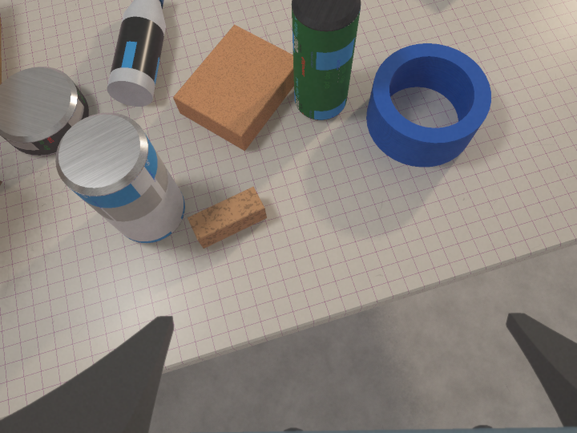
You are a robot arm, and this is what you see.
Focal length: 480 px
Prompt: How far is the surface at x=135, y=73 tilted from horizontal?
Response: around 28°

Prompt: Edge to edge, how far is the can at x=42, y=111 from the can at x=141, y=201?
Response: around 3.0 inches

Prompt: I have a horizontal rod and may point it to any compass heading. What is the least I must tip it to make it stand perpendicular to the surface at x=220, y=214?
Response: around 90°

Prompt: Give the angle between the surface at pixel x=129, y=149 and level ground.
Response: around 0°

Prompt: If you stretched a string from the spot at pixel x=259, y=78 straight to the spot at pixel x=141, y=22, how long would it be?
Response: around 5.2 inches

